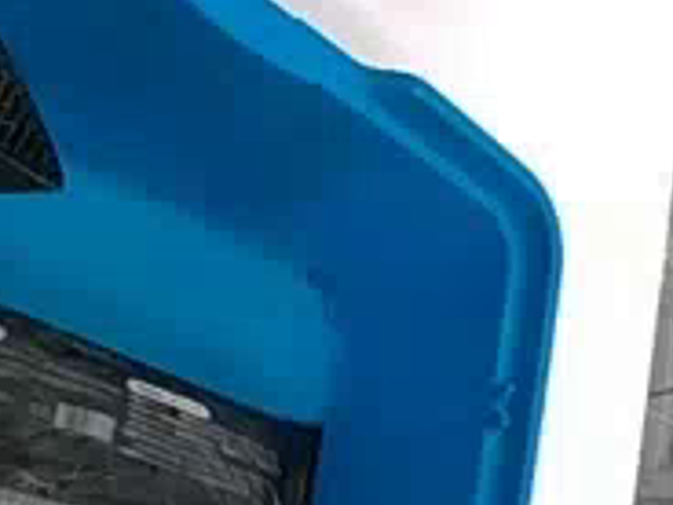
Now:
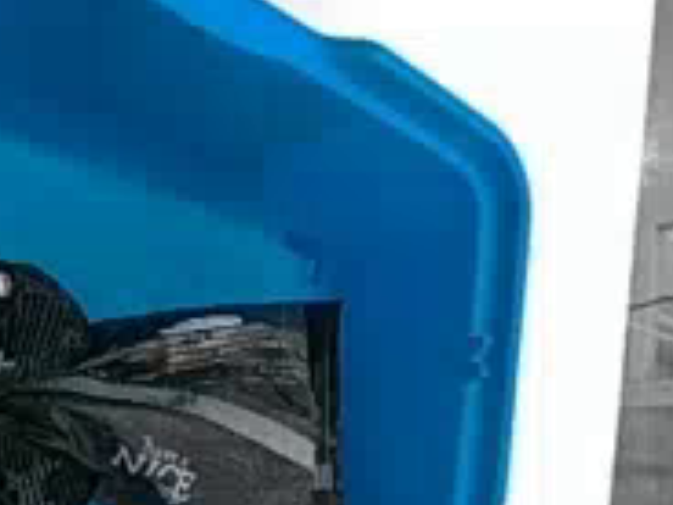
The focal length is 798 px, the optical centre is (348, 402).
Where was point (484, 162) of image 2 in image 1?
[517, 208]
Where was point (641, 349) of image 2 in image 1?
[656, 437]
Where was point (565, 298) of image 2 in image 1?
[586, 366]
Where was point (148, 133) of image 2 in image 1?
[179, 154]
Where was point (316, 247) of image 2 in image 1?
[339, 287]
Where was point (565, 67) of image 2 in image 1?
[596, 140]
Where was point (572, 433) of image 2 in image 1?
out of view
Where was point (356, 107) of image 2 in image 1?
[391, 140]
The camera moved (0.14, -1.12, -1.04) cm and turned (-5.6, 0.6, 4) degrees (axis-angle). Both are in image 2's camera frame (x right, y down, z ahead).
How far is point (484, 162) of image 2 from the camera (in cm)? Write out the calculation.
In image 1: (517, 208)
Lens distortion: small
Corrected for the turn = (517, 208) rotated by (5.6, -0.6, -4) degrees = (496, 112)
Disparity in y = 112 - 162 = -50 px
Pixels from centre = 112 - 402 = -290 px
Depth = (focal length × move down - pixels from centre × move ahead) / disparity = (798 × (-1.12) - (-290) × (-1.04)) / (-50) = (-893.76 - 301.6) / (-50) = -1195.36 / (-50) = 23.9 cm
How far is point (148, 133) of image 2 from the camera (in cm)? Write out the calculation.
In image 1: (179, 154)
Lens distortion: small
Corrected for the turn = (179, 154) rotated by (5.6, -0.6, -4) degrees = (144, 78)
Disparity in y = 78 - 133 = -55 px
Pixels from centre = 78 - 402 = -324 px
Depth = (focal length × move down - pixels from centre × move ahead) / disparity = (798 × (-1.12) - (-324) × (-1.04)) / (-55) = (-893.76 - 336.96) / (-55) = -1230.72 / (-55) = 22.4 cm
